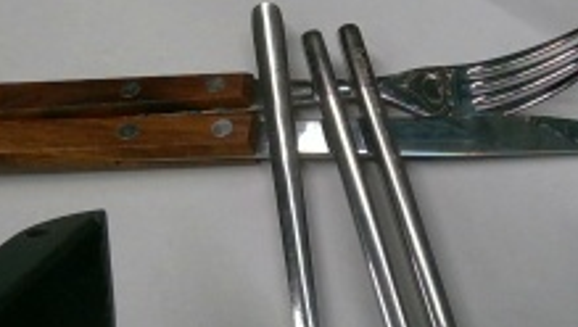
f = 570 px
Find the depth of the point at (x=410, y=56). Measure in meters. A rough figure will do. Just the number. 0.18
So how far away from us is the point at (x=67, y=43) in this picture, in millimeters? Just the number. 212
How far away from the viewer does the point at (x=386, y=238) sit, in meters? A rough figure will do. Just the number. 0.14
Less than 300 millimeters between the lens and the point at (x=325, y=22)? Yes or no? Yes.
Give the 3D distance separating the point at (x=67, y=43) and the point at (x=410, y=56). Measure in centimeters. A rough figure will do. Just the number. 12
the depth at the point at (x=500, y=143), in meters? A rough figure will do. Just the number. 0.15
